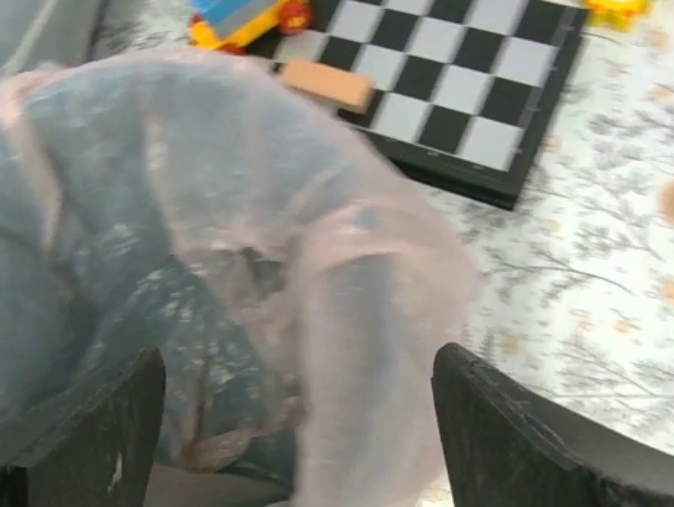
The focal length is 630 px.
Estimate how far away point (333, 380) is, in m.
0.203
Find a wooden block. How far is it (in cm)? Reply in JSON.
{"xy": [331, 84], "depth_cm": 50.2}
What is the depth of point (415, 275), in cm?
21.6
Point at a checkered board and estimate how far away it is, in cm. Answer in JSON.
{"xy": [464, 50], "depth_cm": 49.2}
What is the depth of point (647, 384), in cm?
43.4
